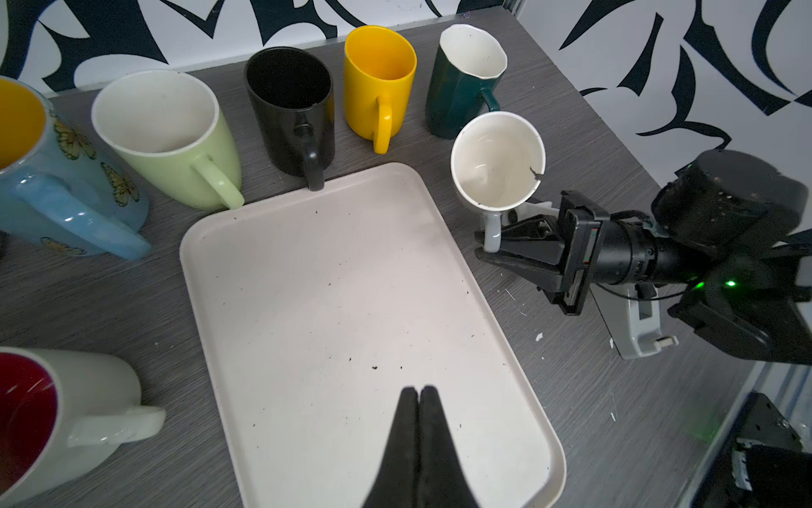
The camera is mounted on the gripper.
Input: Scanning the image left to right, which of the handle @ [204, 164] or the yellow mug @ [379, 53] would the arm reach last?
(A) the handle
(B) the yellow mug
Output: B
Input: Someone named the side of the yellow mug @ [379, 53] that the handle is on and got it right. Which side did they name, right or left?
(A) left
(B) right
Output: A
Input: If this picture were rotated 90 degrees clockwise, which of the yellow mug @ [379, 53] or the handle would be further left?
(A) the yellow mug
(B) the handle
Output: B
